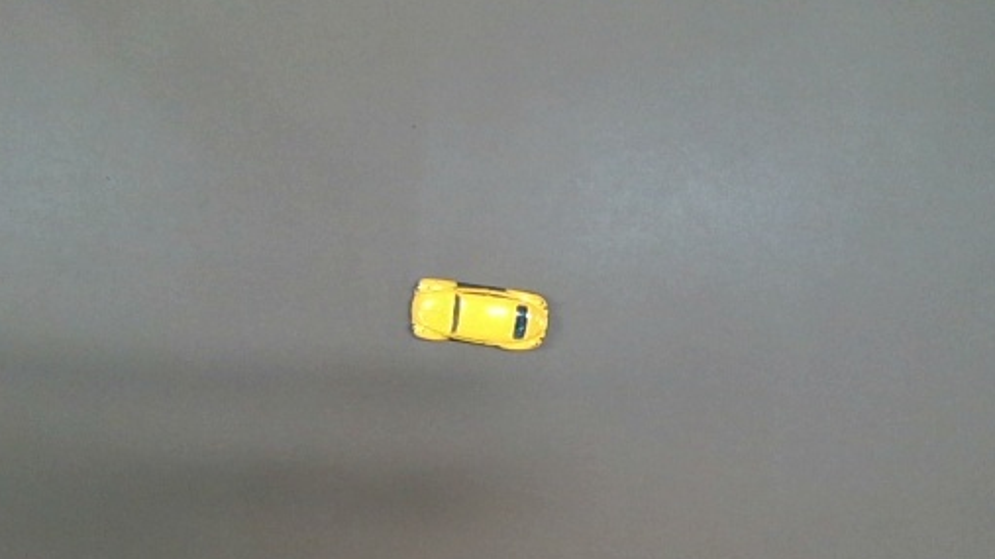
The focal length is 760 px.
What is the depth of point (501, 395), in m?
0.619
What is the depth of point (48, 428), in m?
0.638
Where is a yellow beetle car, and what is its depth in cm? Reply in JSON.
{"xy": [452, 310], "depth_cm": 58.3}
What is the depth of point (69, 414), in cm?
63.5
